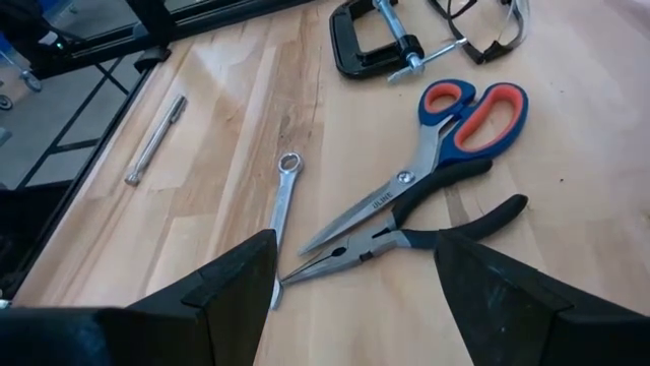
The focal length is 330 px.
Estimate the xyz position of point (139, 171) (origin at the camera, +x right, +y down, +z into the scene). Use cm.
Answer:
(-19.0, -1.3, 33.2)

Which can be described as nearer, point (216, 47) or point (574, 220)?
point (574, 220)

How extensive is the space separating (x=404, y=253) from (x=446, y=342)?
0.177 feet

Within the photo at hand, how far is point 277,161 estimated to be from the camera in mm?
287

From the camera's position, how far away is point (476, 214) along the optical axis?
0.206m

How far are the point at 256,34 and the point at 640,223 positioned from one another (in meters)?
0.445

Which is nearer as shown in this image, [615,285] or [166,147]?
[615,285]

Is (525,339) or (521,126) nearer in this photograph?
(525,339)

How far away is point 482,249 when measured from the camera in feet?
0.291

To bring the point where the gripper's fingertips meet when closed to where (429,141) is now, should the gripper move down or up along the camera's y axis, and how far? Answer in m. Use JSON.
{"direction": "up", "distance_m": 0.049}

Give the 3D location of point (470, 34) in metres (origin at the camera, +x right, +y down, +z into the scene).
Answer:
(0.140, -0.144, 0.313)

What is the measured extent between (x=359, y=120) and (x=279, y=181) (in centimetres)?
8.8

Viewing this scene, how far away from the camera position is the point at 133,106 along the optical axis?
427 mm

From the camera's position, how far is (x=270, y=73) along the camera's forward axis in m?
0.378

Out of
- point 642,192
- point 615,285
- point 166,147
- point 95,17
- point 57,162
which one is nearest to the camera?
point 615,285

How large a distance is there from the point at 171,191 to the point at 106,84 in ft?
9.008

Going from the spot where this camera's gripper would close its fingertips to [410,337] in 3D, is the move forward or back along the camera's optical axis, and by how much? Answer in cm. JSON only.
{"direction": "forward", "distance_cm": 6.6}

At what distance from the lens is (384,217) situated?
0.728ft

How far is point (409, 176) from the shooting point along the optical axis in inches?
9.02

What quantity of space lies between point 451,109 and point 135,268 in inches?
10.92

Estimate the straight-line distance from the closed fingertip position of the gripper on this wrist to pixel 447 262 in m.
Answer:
0.029

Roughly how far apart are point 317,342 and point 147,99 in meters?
0.387

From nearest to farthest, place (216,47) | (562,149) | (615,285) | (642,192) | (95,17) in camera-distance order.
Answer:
(615,285)
(642,192)
(562,149)
(216,47)
(95,17)

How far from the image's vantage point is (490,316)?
7.6 centimetres

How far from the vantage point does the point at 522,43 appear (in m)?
0.287

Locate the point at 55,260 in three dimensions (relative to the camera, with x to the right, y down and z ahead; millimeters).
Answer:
(-244, 69, 292)

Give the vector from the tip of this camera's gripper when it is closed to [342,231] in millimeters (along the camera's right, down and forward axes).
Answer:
(1, 13, 112)
